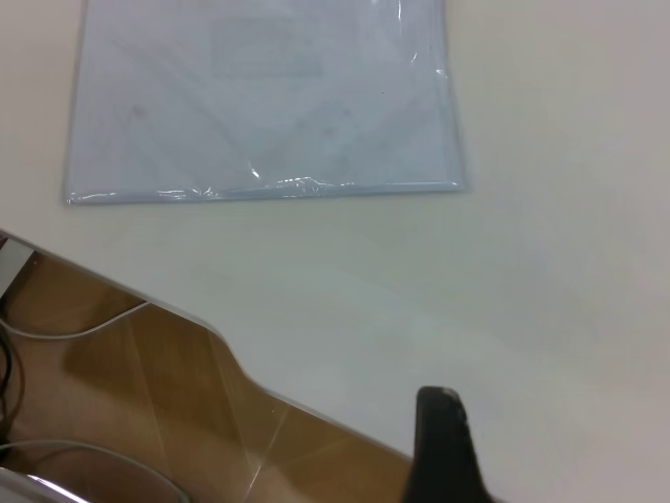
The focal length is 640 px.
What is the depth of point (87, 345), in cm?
133.4
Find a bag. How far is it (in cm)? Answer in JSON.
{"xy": [262, 94], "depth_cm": 53.8}
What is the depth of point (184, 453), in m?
1.26
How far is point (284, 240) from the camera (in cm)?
48.9
